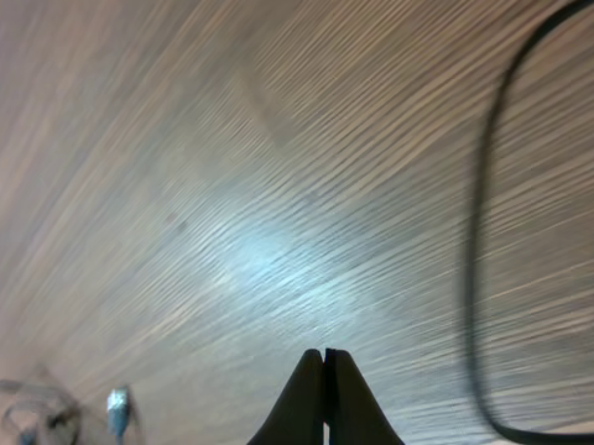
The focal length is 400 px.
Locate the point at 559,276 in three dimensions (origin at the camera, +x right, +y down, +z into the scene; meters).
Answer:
(0.097, 0.020, 0.140)

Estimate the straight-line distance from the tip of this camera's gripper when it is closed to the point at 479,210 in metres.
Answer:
0.096

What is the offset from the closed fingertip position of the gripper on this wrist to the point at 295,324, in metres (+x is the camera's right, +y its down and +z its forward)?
(-0.008, 0.021, 0.125)

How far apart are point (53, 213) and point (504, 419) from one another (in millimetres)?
379

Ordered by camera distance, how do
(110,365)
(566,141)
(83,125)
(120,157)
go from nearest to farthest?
(566,141) < (120,157) < (83,125) < (110,365)

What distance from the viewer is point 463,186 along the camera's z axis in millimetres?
156

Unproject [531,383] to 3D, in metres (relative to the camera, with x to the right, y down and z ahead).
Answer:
(0.093, 0.064, 0.150)

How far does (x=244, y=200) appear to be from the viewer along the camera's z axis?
0.230 metres

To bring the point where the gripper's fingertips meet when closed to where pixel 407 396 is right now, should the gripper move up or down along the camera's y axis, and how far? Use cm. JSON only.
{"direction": "down", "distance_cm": 4.7}

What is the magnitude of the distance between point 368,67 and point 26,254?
397 millimetres

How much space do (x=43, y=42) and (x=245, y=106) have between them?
232 mm

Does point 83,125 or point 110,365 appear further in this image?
point 110,365

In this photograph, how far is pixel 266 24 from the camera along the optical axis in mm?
205

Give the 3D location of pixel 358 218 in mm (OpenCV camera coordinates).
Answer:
(29, -2, 187)

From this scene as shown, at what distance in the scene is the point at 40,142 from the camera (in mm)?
370

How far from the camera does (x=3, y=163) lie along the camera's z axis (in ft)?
1.387

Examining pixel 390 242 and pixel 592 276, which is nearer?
pixel 592 276

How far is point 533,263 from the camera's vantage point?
14.4 centimetres

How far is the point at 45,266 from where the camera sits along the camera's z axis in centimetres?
39.6

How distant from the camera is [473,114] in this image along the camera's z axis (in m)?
0.151

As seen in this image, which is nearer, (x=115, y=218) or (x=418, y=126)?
(x=418, y=126)

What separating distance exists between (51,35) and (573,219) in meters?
0.385

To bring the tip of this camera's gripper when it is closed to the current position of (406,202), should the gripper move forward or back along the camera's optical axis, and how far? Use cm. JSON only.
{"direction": "forward", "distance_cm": 7.7}

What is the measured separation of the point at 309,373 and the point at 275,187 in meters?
0.146

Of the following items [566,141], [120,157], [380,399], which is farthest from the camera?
[120,157]

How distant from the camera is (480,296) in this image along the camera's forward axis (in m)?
0.158

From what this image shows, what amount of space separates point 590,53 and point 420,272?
0.102 m
